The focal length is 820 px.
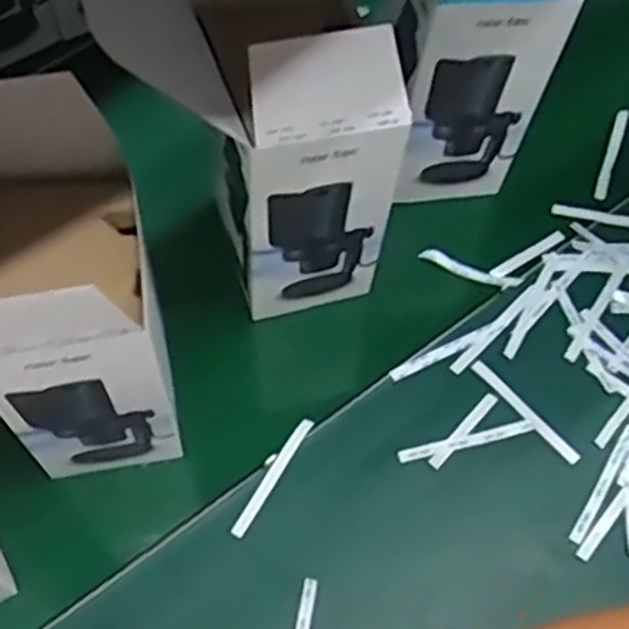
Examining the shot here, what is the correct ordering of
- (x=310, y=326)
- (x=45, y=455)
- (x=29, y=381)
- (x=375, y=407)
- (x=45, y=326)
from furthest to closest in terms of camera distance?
(x=310, y=326) > (x=375, y=407) > (x=45, y=455) > (x=29, y=381) > (x=45, y=326)

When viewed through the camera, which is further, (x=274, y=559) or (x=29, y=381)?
(x=274, y=559)

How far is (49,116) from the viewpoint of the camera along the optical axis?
0.524 meters

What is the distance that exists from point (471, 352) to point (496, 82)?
225 millimetres

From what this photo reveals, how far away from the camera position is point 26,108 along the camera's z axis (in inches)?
20.43

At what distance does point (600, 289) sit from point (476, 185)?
154mm

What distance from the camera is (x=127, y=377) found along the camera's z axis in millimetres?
549

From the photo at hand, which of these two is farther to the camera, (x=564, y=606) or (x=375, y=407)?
(x=375, y=407)

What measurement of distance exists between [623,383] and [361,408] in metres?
0.234

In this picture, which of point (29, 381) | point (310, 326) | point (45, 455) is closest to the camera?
point (29, 381)

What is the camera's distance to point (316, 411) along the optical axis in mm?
901

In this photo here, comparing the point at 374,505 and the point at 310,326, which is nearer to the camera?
the point at 374,505

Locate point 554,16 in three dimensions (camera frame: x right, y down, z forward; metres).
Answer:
(0.178, -0.220, 0.646)

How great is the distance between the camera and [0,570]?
1.960 ft

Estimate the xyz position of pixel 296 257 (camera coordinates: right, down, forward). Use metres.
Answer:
(-0.016, -0.046, 0.690)

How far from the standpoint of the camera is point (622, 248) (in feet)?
2.598

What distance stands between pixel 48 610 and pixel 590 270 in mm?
598

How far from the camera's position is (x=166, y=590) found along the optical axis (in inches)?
24.85

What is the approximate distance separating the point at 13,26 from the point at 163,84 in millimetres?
463

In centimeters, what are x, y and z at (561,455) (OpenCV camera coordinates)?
(21.0, 12.1, 69.8)

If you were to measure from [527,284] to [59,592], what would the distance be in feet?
1.717

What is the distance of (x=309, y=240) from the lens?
2.213ft

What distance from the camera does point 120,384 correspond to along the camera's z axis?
55.6 centimetres
